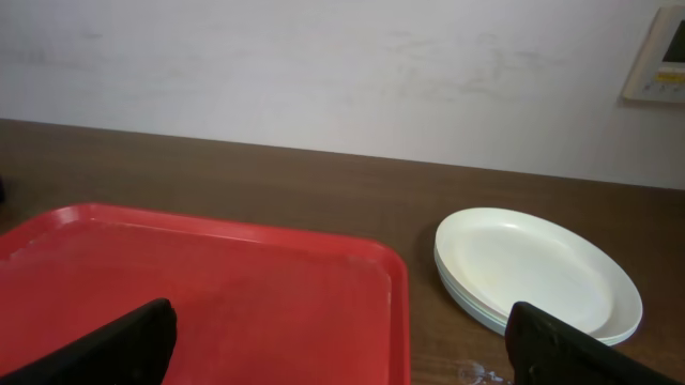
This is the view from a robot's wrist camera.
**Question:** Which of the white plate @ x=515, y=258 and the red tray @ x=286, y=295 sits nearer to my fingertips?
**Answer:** The red tray

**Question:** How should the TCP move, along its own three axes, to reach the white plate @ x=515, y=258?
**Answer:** 19.4 cm right, 15.6 cm down, 24.8 cm forward

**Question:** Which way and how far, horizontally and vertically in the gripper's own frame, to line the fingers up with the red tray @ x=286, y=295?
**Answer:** 5.1 cm left, 15.3 cm down

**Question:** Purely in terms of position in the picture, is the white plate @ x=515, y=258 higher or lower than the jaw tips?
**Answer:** Higher

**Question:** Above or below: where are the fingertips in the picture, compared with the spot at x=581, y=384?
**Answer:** Above

